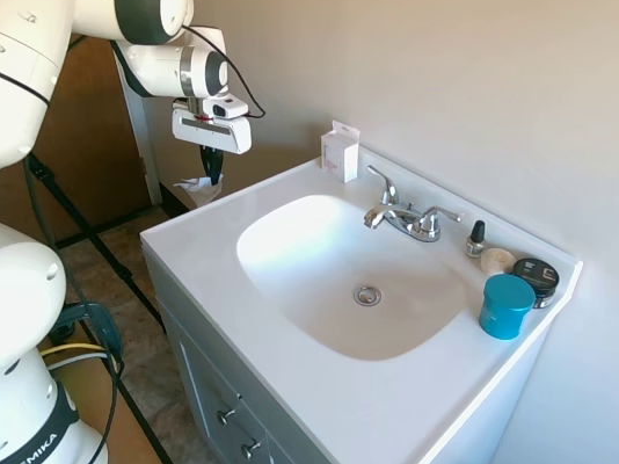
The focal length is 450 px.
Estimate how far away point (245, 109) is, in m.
0.972
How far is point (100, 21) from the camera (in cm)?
45.9
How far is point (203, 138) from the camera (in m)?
1.009
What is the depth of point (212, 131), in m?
0.990
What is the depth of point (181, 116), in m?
1.016
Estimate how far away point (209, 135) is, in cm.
99.8
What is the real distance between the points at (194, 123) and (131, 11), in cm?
57.8
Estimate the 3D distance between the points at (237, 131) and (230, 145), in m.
0.045
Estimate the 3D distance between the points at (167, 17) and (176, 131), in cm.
60.0
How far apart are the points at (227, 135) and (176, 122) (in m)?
0.146
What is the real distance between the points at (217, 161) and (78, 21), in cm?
58.3
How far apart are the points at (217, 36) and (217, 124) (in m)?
0.181
